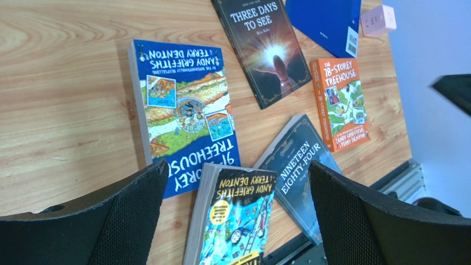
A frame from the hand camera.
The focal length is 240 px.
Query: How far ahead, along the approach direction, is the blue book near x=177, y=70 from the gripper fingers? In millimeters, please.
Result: 188 millimetres
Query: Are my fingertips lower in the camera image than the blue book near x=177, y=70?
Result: Yes
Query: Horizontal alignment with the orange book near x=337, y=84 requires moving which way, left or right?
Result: Right
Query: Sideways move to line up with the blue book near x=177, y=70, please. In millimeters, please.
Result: 83 millimetres to the left
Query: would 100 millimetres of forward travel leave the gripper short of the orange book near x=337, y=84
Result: Yes
